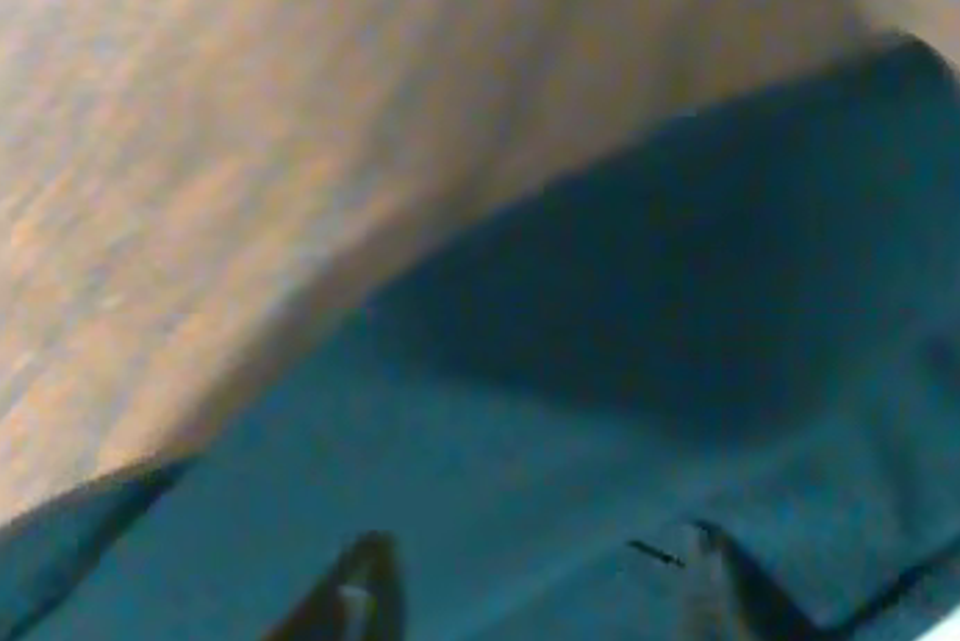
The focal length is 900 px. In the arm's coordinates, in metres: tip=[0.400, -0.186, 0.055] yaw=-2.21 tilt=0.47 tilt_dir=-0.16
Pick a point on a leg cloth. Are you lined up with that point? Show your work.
Leg cloth: at (711, 331)
Spot straight below the gripper: (618, 466)
Error right in the image ≈ 0.016 m
Error up in the image ≈ 0.024 m
Image right, in the arm's axes = (cos(yaw), sin(yaw)) = (cos(-2.21), sin(-2.21)) = (-0.597, -0.803)
Image up, in the arm's axes = (-sin(yaw), cos(yaw)) = (0.803, -0.597)
Move = error right × image right + error up × image up = 0.016 × (-0.597, -0.803) + 0.024 × (0.803, -0.597) = (0.010, -0.027) m
New position = tip + move = (0.400, -0.186) + (0.010, -0.027) = (0.410, -0.213) m
Length of the move = √(0.010² + (-0.027)²) = 0.029 m
Lined up (within 0.02 m)? 0.029 ≥ 0.02, so no
